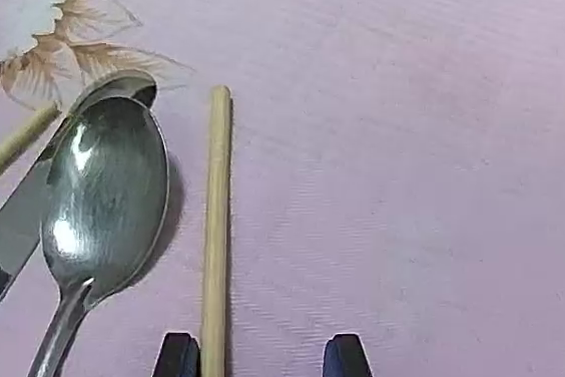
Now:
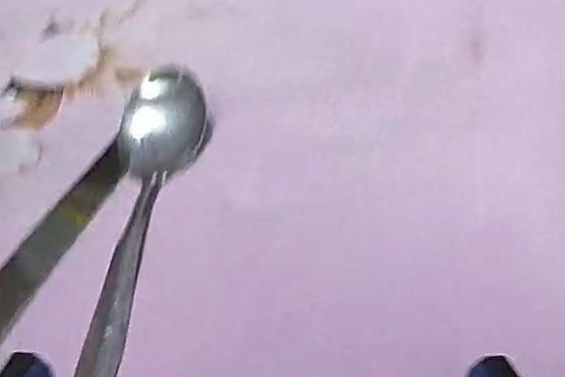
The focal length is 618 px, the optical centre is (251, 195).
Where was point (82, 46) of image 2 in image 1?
out of view
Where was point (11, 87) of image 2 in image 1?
out of view
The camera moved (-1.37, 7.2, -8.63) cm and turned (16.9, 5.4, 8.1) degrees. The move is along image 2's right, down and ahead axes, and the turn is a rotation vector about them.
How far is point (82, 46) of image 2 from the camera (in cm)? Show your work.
Same point in image 1: out of view, so can't triangulate
Depth by eye: about 28.5 cm
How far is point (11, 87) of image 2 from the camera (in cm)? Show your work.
Same point in image 1: out of view, so can't triangulate
Depth by eye: about 25.9 cm
